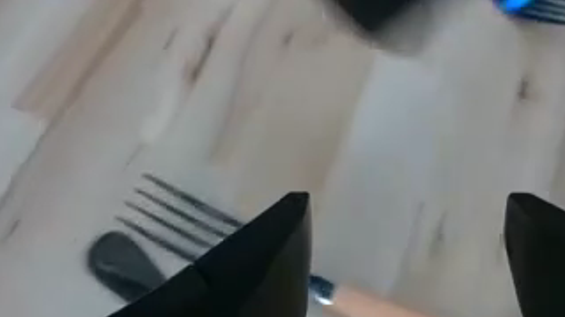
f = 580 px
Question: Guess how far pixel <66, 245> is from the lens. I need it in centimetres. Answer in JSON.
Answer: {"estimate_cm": 25.8}

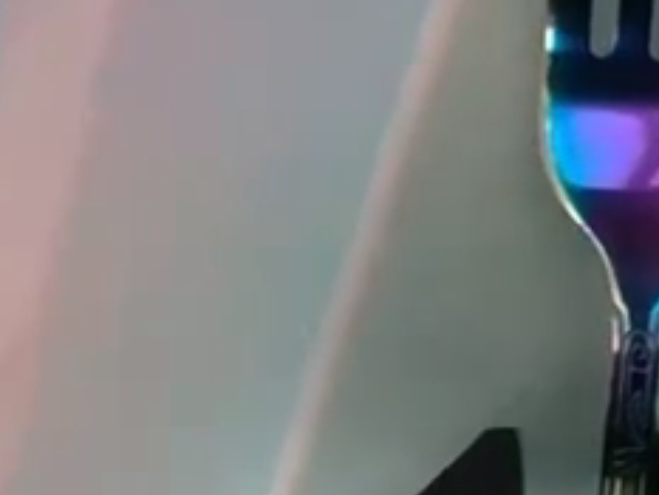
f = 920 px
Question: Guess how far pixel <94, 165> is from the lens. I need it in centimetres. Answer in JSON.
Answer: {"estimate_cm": 10.7}

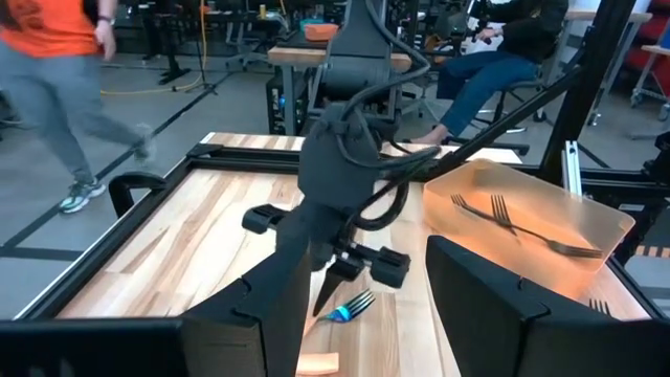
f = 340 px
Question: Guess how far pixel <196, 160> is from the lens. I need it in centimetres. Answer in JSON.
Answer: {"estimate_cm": 70.6}

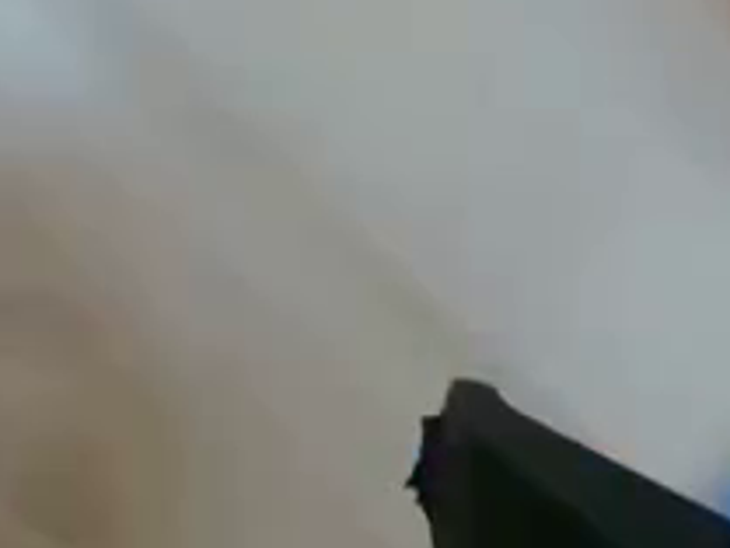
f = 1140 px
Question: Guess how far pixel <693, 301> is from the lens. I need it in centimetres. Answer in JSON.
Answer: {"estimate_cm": 14.3}

